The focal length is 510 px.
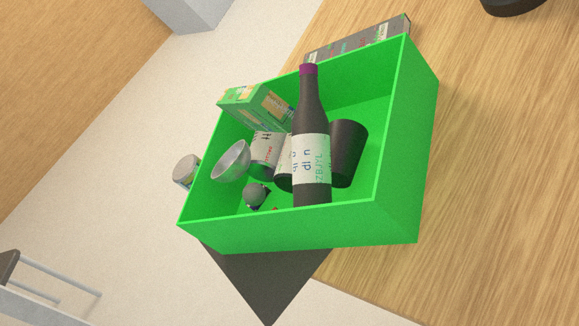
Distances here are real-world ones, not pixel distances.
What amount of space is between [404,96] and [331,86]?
0.211 metres

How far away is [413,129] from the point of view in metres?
0.757

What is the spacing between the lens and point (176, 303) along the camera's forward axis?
205.9cm

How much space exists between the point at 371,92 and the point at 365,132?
0.353ft

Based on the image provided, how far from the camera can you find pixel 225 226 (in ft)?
2.753

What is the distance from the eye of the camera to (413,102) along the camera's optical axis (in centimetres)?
76.9

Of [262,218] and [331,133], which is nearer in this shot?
[262,218]

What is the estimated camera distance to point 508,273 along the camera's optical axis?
0.609 metres

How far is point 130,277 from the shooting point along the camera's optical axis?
2379 mm

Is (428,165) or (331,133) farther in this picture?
(331,133)

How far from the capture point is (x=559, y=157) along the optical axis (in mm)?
650

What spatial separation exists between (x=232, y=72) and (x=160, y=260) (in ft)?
3.783

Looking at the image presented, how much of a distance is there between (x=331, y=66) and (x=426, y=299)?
0.427 meters

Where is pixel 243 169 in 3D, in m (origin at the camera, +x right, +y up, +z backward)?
(-0.080, -0.012, -0.898)

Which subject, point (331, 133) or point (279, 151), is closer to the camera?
point (331, 133)

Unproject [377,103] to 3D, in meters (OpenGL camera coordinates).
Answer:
(0.158, 0.108, -0.923)

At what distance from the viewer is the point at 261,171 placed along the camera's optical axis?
95.3 centimetres
